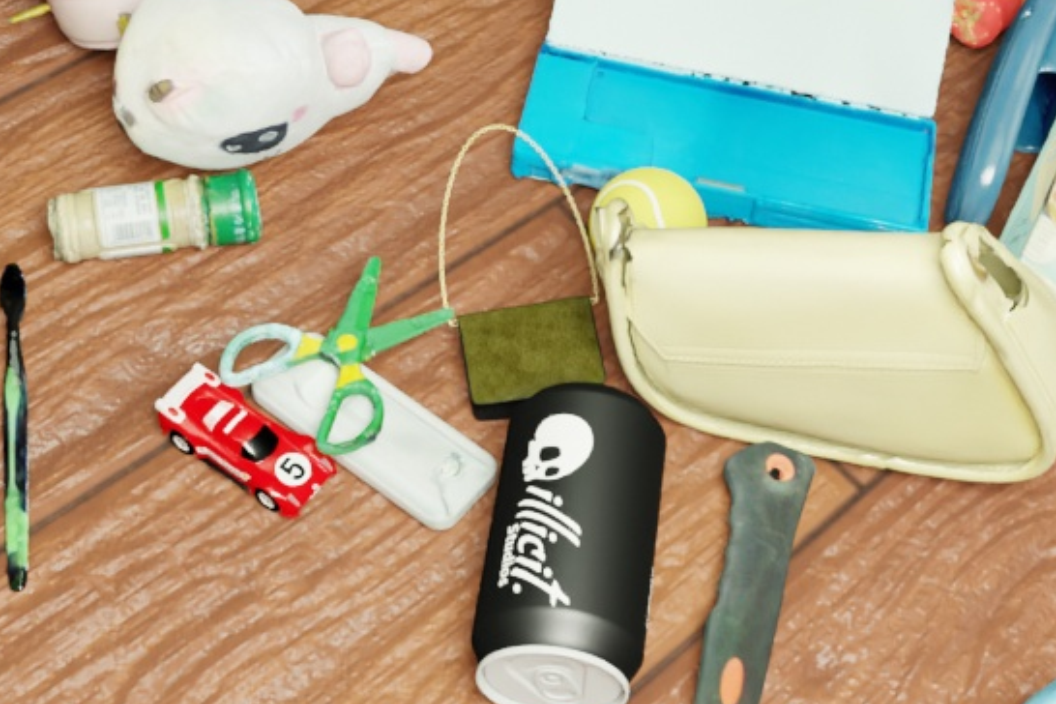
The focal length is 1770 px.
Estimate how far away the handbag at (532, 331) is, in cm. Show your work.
Opposite edges: (472, 134), (550, 387)
Actual size across the view ~ 14.5 cm
Apparent size = sqrt((550 - 472)**2 + (387 - 134)**2) = 265 px
Depth = focal length * actual size / apparent size = 1770 * 14.5 / 265 = 96.8 cm
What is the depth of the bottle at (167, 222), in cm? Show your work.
Opposite edges: (48, 229), (259, 204)
Actual size across the view ~ 11.5 cm
Apparent size = sqrt((259 - 48)**2 + (229 - 204)**2) = 212 px
Depth = focal length * actual size / apparent size = 1770 * 11.5 / 212 = 96.0 cm
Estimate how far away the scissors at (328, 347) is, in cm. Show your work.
Opposite edges: (446, 307), (344, 455)
Actual size across the view ~ 9.2 cm
Apparent size = sqrt((446 - 344)**2 + (455 - 307)**2) = 180 px
Depth = focal length * actual size / apparent size = 1770 * 9.2 / 180 = 90.5 cm
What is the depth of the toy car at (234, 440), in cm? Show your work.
Opposite edges: (167, 391), (317, 491)
Actual size across the view ~ 9.1 cm
Apparent size = sqrt((317 - 167)**2 + (491 - 391)**2) = 180 px
Depth = focal length * actual size / apparent size = 1770 * 9.1 / 180 = 89.5 cm
